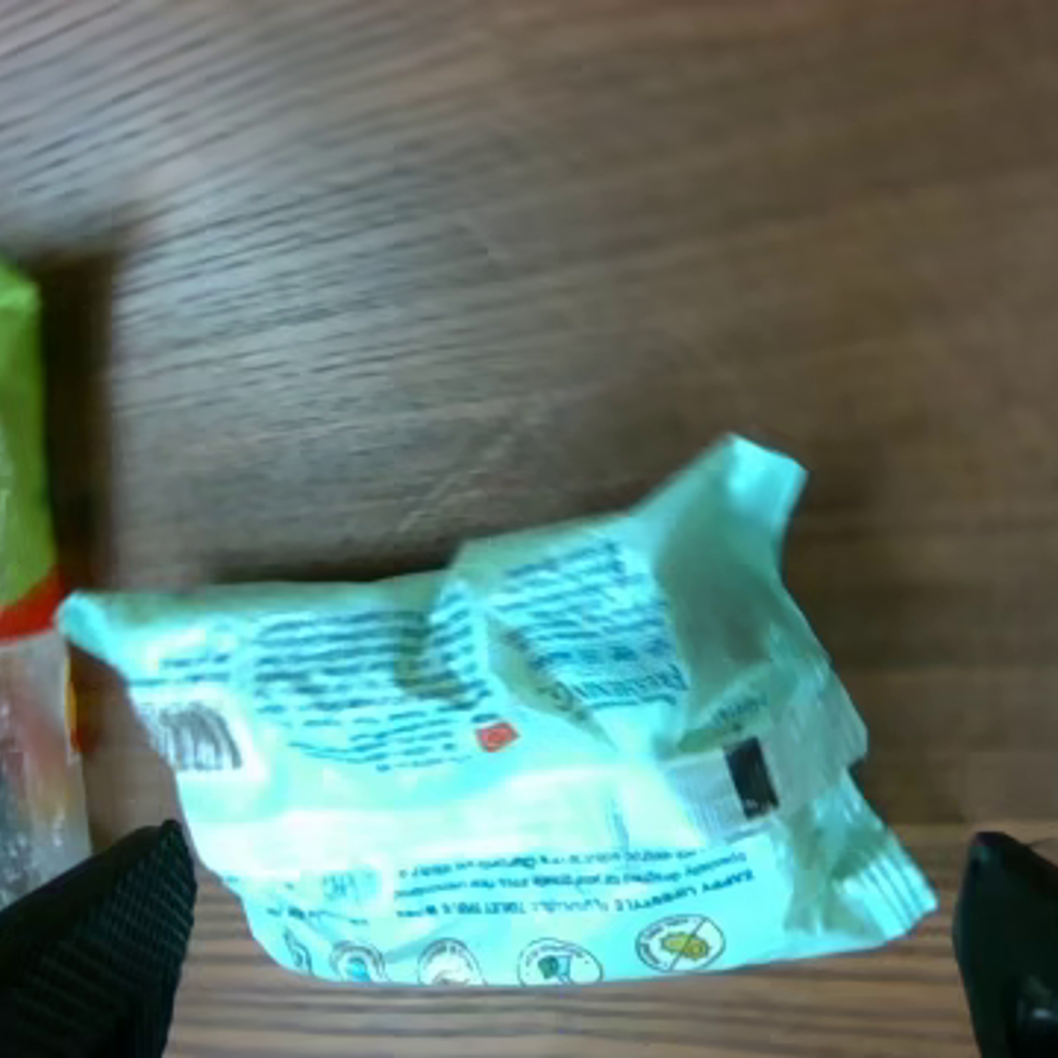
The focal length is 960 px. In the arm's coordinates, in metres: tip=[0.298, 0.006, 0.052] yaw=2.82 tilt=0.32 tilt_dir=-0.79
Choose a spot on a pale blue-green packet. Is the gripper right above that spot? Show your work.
Pale blue-green packet: at (512, 750)
Where the gripper would land: (647, 717)
Error right in the image: about -0.019 m
Error up in the image: about -0.009 m
Image right, in the arm's axes = (cos(yaw), sin(yaw)) = (cos(2.82), sin(2.82)) = (-0.949, 0.316)
Image up, in the arm's axes = (-sin(yaw), cos(yaw)) = (-0.316, -0.949)
Move = error right * image right + error up * image up = -0.019 * (-0.949, 0.316) + (-0.009) * (-0.316, -0.949) = (0.021, 0.003) m
Target = tip + move = (0.298, 0.006) + (0.021, 0.003) = (0.319, 0.009) m
Distance to move = sqrt(0.021^2 + 0.003^2) = 0.021 m
Lined up (within 0.02 m)? 0.021 >= 0.02, so no
